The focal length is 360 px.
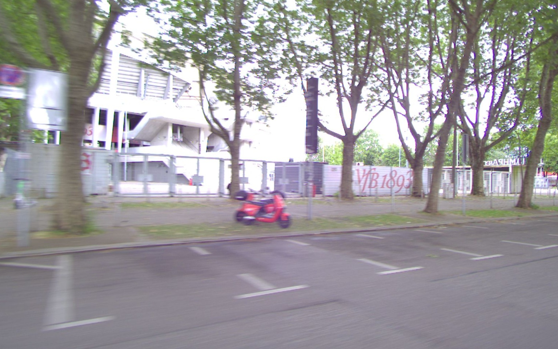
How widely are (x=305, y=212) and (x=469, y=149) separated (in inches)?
855

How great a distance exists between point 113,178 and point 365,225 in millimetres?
15829

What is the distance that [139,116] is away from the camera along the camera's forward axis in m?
69.6

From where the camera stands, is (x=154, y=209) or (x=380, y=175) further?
(x=380, y=175)

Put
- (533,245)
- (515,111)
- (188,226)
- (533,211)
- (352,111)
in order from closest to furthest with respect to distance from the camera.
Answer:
(533,245), (188,226), (533,211), (352,111), (515,111)

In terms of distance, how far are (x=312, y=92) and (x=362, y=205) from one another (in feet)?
22.9

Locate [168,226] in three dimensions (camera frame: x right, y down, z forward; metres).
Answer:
(-3.18, 1.43, 10.40)

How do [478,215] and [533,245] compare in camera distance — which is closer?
[533,245]

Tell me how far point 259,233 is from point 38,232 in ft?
16.8

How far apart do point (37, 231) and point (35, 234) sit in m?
0.30

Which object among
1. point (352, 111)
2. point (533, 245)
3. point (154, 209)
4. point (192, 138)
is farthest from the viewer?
point (192, 138)

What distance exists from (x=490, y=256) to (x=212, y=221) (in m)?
7.76

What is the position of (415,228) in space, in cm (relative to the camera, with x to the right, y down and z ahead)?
(434, 164, 1131)

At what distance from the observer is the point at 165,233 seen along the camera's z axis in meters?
9.26

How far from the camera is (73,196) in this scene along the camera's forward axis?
28.7ft

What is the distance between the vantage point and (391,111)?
2525cm

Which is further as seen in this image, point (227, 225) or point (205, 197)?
point (205, 197)

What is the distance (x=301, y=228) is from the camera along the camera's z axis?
10599mm

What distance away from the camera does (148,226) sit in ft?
33.6

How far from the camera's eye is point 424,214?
48.4ft

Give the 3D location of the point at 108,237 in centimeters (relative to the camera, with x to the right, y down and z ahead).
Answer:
(-403, 143, 855)

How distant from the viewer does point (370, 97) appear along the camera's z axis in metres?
27.5

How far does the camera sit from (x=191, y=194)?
22.2 meters
